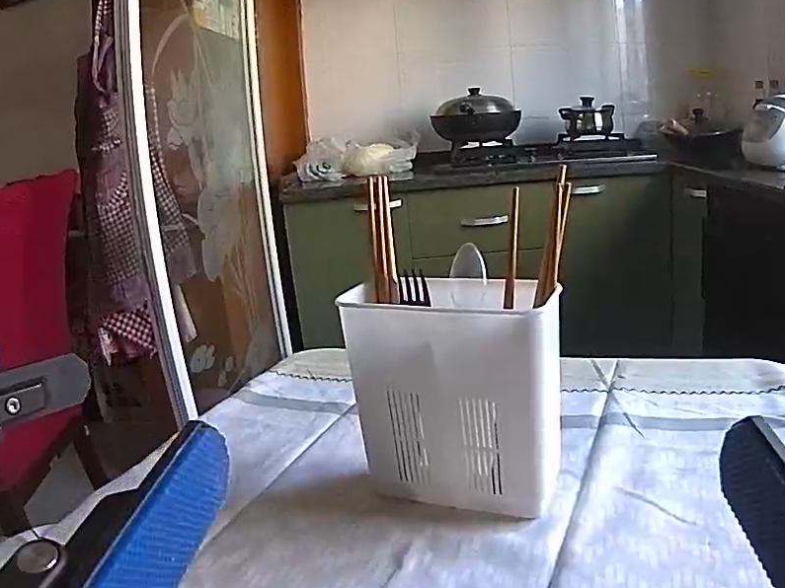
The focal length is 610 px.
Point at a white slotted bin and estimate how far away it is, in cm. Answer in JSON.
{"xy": [458, 383], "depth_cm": 38.1}
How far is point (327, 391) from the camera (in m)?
0.627
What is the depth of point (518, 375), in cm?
36.5
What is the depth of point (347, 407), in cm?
58.7
